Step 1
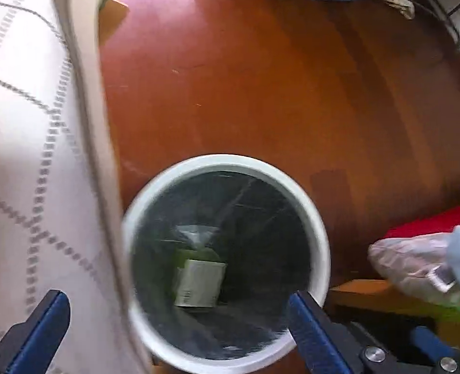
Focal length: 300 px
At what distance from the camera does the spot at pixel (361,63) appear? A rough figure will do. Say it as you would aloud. Eighty-six centimetres
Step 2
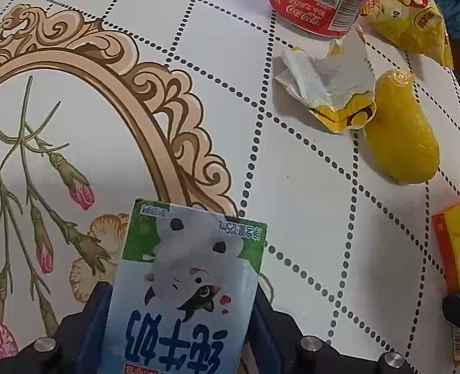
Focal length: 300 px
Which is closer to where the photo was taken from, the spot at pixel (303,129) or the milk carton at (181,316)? The milk carton at (181,316)
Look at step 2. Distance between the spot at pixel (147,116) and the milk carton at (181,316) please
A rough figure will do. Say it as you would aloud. Ten centimetres
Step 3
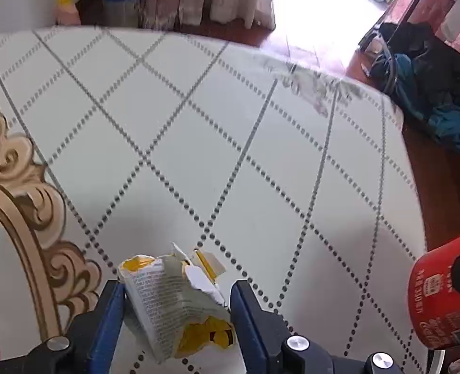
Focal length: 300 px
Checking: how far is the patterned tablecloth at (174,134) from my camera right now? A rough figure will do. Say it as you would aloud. Twenty-one centimetres
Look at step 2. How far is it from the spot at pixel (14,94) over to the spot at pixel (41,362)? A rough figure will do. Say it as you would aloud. Fifteen centimetres
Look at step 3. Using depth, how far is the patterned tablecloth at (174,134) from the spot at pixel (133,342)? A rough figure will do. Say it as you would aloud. Fourteen centimetres
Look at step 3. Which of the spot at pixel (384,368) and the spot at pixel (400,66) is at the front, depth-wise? The spot at pixel (384,368)
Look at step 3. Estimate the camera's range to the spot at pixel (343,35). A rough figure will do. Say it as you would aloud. One hundred twenty-seven centimetres
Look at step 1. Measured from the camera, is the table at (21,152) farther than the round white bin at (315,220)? No
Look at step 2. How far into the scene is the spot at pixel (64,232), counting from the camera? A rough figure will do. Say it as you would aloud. Twelve centimetres
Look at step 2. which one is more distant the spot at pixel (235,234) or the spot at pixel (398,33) The spot at pixel (398,33)
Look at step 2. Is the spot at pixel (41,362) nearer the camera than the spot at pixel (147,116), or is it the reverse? The spot at pixel (41,362)
